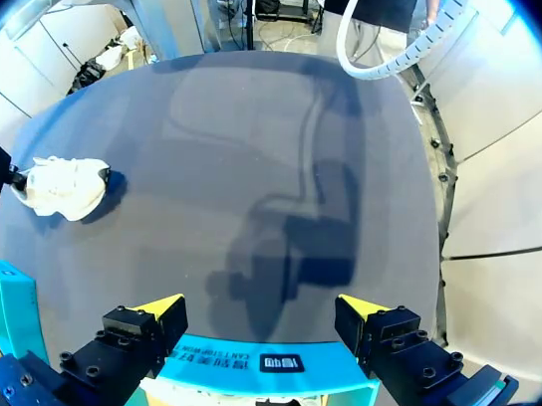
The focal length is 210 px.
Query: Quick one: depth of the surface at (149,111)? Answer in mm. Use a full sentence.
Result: The depth of the surface at (149,111) is 387 mm.
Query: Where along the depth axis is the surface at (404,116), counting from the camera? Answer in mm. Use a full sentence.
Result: From the lens, the surface at (404,116) is about 414 mm away.
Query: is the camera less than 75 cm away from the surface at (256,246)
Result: Yes
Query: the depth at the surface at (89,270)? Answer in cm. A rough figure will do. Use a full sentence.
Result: Along the camera's viewing axis, the surface at (89,270) is 29 cm out.
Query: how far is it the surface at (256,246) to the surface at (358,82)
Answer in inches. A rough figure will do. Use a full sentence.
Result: In the real scene, the surface at (256,246) and the surface at (358,82) are separated by 18 in, point to point.
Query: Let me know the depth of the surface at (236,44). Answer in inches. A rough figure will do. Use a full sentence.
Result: Measured from the camera, the surface at (236,44) is 46 in away.
